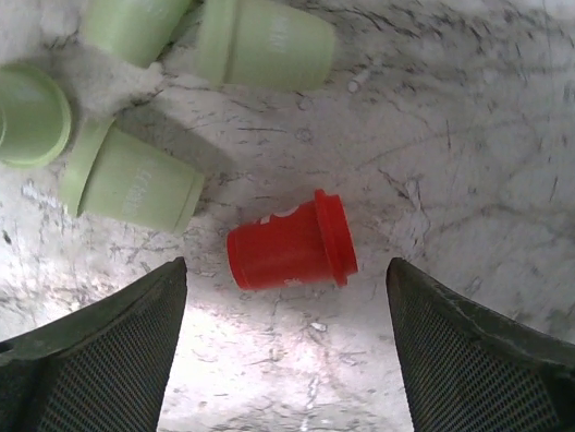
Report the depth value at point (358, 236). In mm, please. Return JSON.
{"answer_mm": 179}
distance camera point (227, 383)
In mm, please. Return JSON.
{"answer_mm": 185}
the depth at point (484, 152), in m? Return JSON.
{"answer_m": 0.178}
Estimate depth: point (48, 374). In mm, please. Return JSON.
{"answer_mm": 65}
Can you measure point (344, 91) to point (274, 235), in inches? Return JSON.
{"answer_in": 2.6}
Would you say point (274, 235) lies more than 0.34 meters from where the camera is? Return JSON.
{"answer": false}
